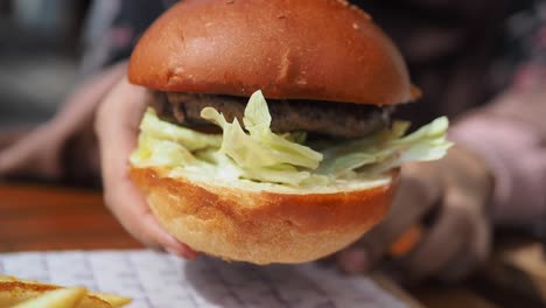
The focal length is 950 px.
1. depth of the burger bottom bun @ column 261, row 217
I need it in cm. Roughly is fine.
37 centimeters
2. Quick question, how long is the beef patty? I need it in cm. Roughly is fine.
10 centimeters
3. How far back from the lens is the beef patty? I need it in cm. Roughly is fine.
38 centimeters
